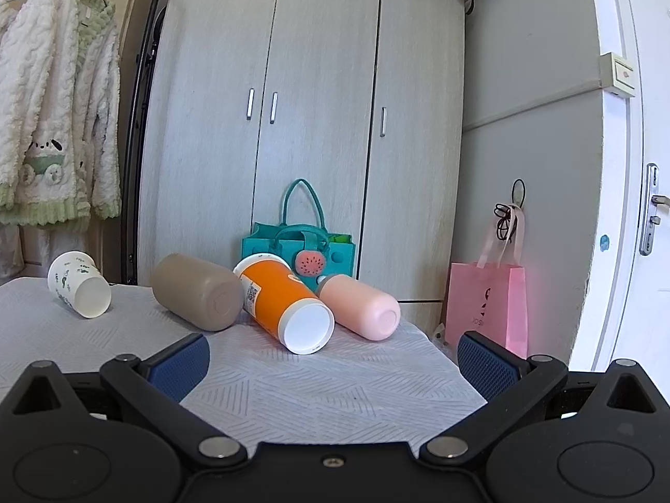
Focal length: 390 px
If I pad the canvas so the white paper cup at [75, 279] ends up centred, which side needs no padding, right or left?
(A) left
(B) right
(B) right
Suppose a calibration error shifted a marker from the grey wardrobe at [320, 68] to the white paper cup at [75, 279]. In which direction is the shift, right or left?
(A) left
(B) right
(A) left
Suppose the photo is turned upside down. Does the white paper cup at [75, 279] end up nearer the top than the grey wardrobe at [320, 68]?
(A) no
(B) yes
(B) yes
